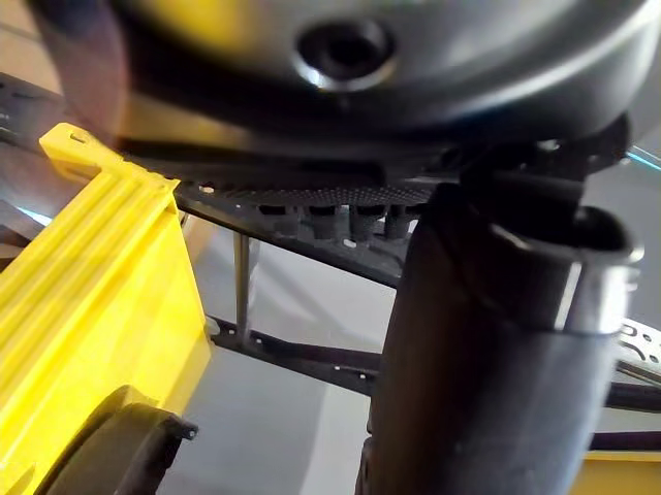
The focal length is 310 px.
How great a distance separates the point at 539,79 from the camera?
0.041 metres

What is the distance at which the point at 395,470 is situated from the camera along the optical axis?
0.213 ft

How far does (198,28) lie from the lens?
3.8cm

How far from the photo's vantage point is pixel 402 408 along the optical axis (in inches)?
2.47

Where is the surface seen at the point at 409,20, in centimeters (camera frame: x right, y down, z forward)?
(0.8, -3.0, 3.8)

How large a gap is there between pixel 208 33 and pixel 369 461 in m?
0.089

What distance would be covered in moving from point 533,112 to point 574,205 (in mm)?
16

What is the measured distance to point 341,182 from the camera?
6.3 cm

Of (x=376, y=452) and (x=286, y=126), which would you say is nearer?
(x=286, y=126)

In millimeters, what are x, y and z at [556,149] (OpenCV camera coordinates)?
(35, -19, 51)

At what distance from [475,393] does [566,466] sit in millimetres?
19

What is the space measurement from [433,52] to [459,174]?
23mm

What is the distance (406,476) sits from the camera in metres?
0.062

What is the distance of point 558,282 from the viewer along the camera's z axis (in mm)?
43

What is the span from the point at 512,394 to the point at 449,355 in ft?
0.034

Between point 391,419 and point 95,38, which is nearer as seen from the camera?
point 95,38

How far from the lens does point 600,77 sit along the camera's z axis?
0.042 meters

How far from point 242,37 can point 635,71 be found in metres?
0.054

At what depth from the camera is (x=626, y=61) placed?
1.62 inches

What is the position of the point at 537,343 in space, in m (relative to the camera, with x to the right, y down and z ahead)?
(0.028, 0.012, 0.045)

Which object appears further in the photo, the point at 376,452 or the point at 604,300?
the point at 376,452
